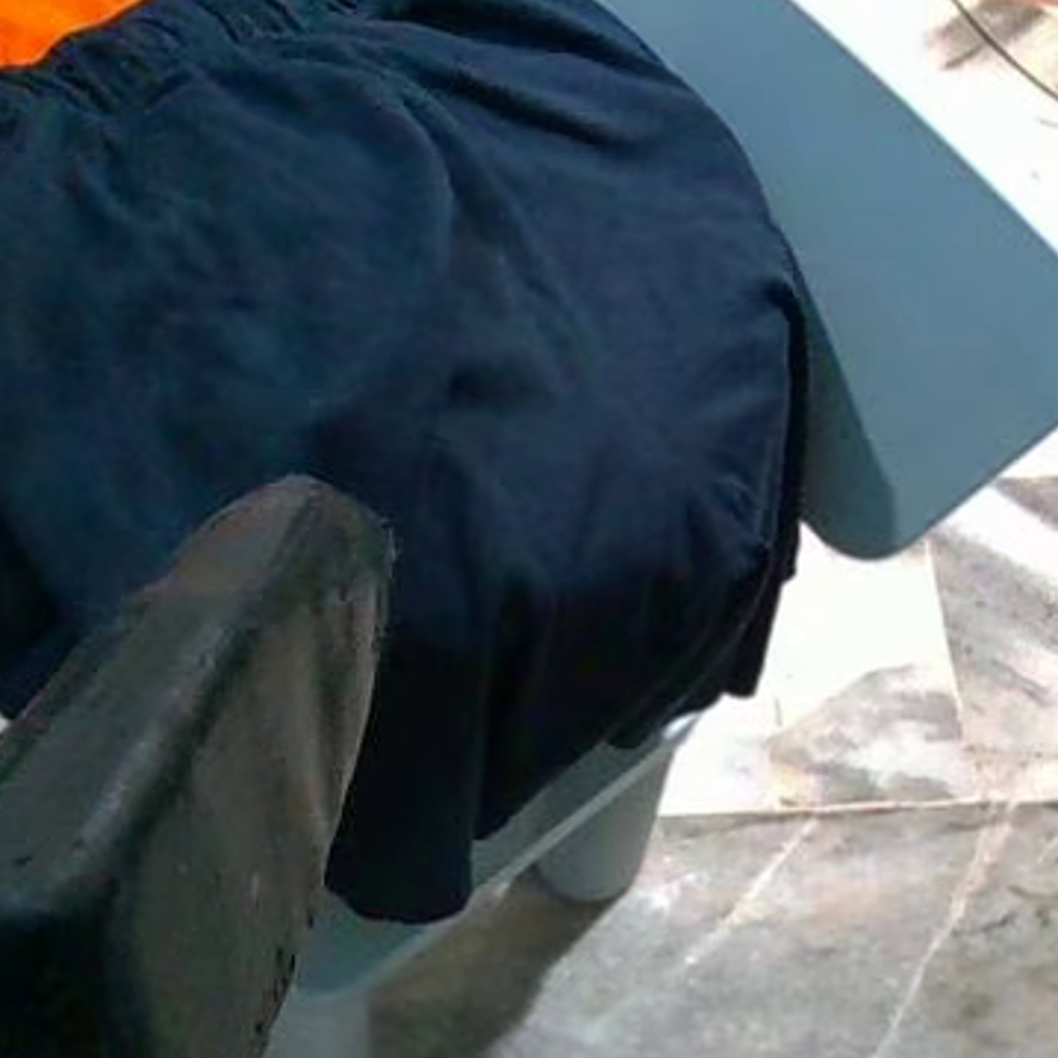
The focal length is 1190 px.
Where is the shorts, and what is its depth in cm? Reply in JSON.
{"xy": [366, 325], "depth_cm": 34.4}
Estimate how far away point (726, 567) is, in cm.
39.4
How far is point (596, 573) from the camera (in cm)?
36.6
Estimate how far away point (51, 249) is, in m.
0.31
